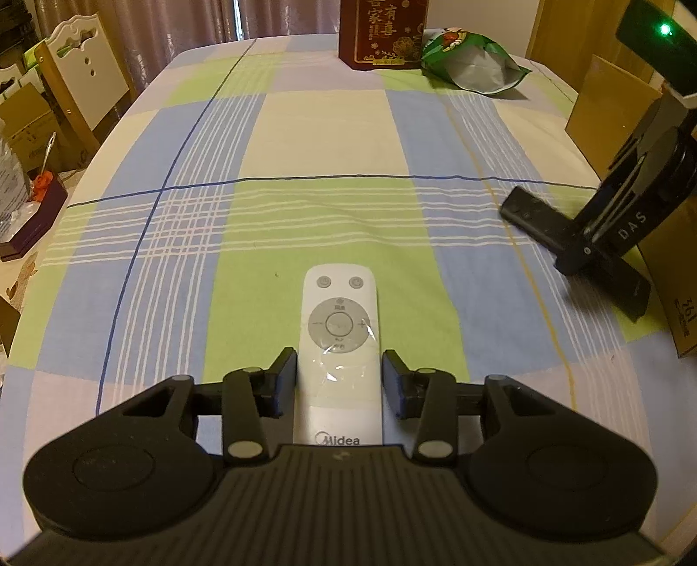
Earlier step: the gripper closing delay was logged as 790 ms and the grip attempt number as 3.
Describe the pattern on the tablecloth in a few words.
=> Pastel checks with thin lines
Which is farther away in this picture, the white oval-ended plastic remote located at column 339, row 361 or the green foil snack bag located at column 471, row 65?
=> The green foil snack bag
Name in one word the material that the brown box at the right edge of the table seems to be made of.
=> Cardboard
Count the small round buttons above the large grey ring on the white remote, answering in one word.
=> Two
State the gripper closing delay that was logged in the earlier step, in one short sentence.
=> The gripper closing delay was logged as 790 ms.
